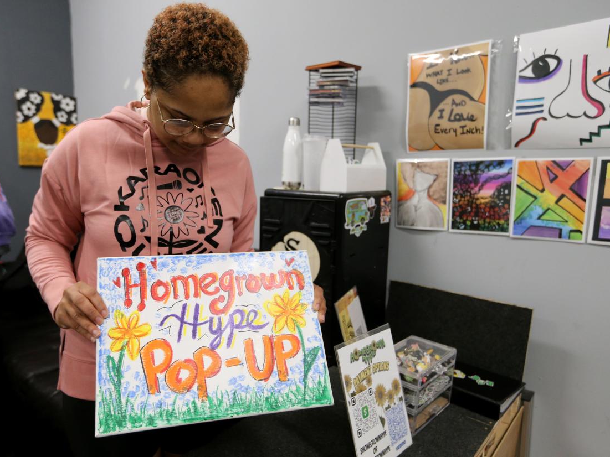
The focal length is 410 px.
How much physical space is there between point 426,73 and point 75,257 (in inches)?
49.6

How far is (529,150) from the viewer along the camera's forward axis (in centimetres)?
131

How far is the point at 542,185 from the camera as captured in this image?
4.22 feet

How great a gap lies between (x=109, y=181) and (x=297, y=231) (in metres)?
0.67

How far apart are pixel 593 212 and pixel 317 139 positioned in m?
0.92

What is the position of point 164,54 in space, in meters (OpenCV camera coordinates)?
(-0.25, -0.31, 0.72)

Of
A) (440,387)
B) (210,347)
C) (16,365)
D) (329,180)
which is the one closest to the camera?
(210,347)

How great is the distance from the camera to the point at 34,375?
1.70 m

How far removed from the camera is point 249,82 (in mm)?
2021

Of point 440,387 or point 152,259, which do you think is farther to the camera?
point 440,387

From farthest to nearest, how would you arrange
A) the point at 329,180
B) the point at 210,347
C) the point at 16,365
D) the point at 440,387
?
the point at 16,365
the point at 329,180
the point at 440,387
the point at 210,347

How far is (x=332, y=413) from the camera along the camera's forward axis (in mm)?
1136

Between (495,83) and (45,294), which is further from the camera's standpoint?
(495,83)

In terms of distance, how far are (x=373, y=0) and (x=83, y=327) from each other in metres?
1.49

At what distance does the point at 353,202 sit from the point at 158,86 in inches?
28.5

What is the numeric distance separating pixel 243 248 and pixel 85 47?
2.76m

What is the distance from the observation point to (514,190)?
1336mm

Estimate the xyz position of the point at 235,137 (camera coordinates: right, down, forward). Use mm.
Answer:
(-363, -474, 2118)

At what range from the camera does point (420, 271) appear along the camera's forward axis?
1.58 m

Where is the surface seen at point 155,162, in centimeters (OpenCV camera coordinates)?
(-32, -14, 86)

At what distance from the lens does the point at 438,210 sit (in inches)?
58.9

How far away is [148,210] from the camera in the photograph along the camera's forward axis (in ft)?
2.76

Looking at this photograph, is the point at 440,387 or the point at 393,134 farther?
the point at 393,134
